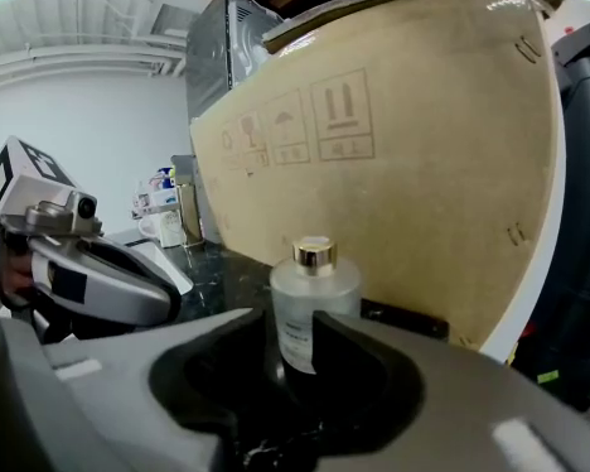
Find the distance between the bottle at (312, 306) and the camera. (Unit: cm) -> 11.3 cm.
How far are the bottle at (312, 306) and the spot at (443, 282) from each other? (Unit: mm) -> 126 mm.
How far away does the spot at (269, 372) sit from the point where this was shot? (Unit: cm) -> 13.5 cm.
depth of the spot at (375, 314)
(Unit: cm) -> 18.8 cm.
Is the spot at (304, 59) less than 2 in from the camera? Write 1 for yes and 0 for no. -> 0
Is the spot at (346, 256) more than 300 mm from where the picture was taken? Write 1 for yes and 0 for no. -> 0
